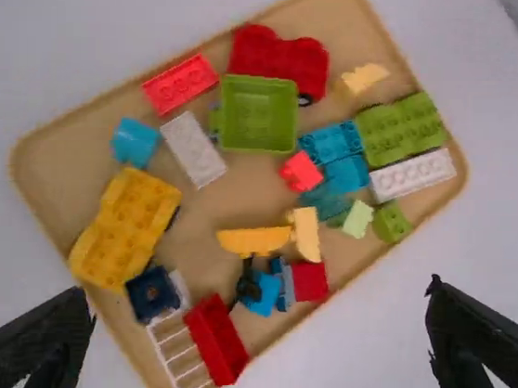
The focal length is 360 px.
object width the white block seen at (399,179) ... 0.032 m
